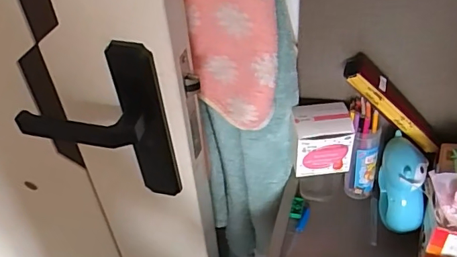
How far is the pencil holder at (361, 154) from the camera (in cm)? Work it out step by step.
Edge pixels: (365, 98), (357, 199)
Physical size ~ 15.1 cm
Size in pixels = sqrt((365 - 357)**2 + (199 - 98)**2) = 101 px
Focal length ~ 460 px
Depth = focal length * physical size / size in pixels = 460 * 15.1 / 101 = 68.8 cm
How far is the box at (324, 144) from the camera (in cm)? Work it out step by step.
Edge pixels: (323, 103), (323, 175)
Physical size ~ 10.2 cm
Size in pixels = 175 - 103 = 72 px
Depth = focal length * physical size / size in pixels = 460 * 10.2 / 72 = 65.2 cm
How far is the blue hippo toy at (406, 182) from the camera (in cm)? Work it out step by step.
Edge pixels: (400, 131), (392, 231)
Physical size ~ 14.4 cm
Size in pixels = sqrt((400 - 392)**2 + (231 - 131)**2) = 100 px
Depth = focal length * physical size / size in pixels = 460 * 14.4 / 100 = 66.2 cm
